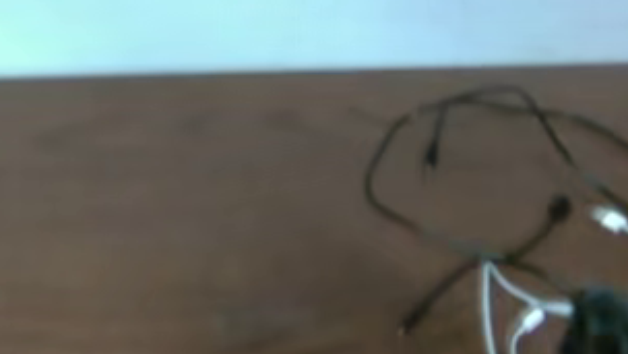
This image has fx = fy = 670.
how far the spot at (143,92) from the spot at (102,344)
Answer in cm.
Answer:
29.2 centimetres.
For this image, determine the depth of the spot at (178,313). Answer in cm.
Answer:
48.5 centimetres.
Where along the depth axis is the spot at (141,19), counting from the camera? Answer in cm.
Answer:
64.9 centimetres.
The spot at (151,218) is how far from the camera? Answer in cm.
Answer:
54.8 centimetres.
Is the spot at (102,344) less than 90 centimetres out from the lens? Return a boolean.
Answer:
True
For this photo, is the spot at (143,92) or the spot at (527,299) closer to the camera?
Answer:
The spot at (527,299).
